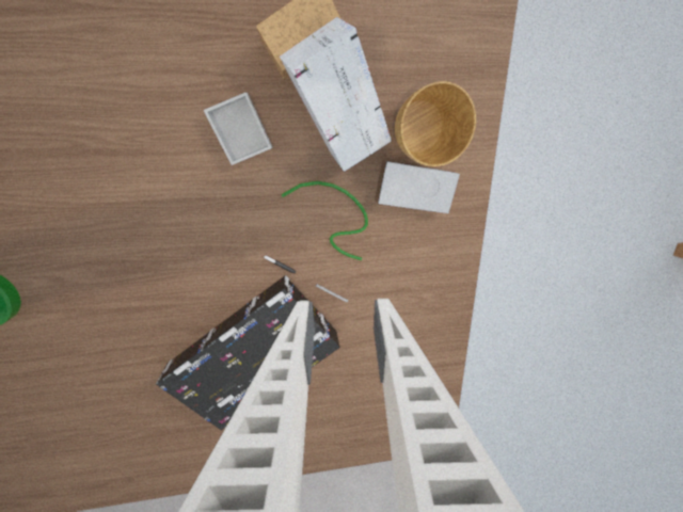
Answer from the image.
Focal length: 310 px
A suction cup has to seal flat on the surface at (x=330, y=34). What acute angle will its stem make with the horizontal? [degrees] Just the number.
29

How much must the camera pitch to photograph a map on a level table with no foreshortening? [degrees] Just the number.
23

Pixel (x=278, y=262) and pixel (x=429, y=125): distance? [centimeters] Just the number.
29.5

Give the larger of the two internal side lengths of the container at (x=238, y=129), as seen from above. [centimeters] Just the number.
6.3

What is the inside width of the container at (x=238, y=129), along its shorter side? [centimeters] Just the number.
5.0

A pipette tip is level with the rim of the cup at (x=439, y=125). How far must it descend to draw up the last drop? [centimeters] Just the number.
6.3

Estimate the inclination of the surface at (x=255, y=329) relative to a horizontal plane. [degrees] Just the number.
0

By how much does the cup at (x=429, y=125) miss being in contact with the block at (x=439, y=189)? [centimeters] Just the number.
1.1

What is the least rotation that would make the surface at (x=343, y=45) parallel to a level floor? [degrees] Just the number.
28

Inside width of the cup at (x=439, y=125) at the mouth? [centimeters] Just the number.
9.0

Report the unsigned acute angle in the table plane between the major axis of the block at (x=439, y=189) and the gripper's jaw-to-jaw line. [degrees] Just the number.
11

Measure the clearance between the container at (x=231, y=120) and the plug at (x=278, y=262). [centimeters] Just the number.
13.8

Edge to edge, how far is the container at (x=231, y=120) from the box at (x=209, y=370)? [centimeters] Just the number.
17.9

